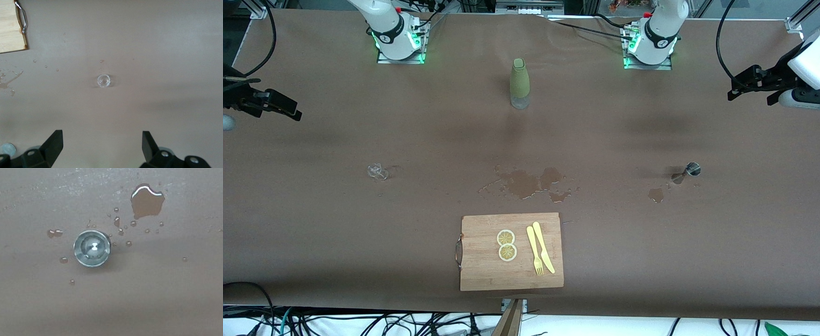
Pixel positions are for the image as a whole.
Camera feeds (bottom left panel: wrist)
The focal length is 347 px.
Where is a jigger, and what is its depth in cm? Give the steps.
Position in the image: (93, 248)
Opposite edges: (73, 248), (110, 248)
Span in pixels = 110 - 73 = 37 px
Real span ~ 5.9 cm
Distance = focal length * real span / span in pixels = 347 * 5.9 / 37 = 55.3 cm
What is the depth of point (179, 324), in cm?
60.2
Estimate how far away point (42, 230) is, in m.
0.561
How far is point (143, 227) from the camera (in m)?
0.568
